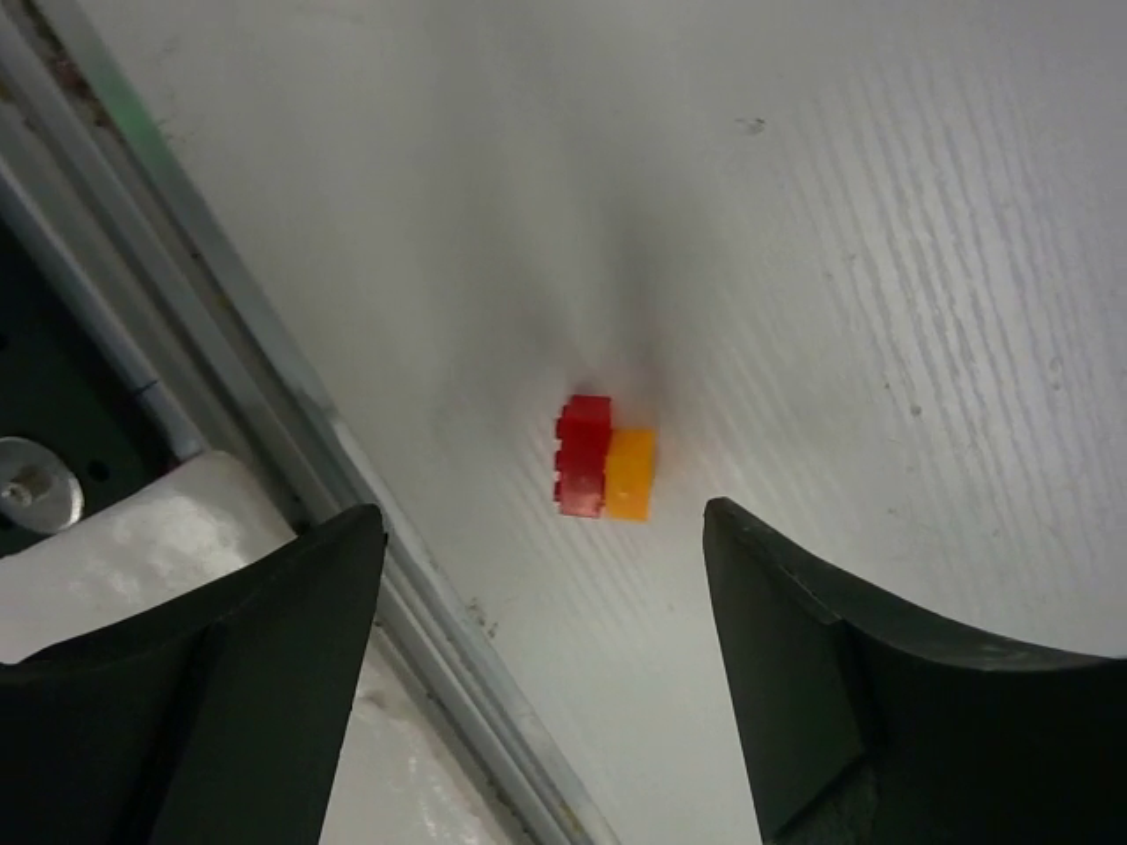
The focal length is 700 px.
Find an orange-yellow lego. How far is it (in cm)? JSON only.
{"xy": [631, 444], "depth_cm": 15.9}
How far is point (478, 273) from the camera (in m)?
0.156
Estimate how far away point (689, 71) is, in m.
0.134
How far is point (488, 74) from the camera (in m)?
0.140
